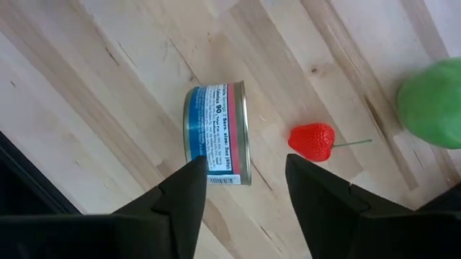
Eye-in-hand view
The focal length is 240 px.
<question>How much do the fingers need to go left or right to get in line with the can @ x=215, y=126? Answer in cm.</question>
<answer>2.0 cm to the left</answer>
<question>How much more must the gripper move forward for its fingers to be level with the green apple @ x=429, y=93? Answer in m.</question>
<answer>0.095 m</answer>
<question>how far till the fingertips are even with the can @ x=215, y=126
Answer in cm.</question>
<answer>5.2 cm</answer>
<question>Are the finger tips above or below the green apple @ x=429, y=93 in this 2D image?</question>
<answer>below</answer>
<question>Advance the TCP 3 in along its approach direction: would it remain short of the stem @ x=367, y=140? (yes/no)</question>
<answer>yes</answer>
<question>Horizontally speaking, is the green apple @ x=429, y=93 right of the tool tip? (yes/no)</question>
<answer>yes</answer>
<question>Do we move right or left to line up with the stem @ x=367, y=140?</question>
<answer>right</answer>
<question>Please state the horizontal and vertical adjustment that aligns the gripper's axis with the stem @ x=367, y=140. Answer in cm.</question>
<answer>13.6 cm to the right / 4.4 cm down</answer>
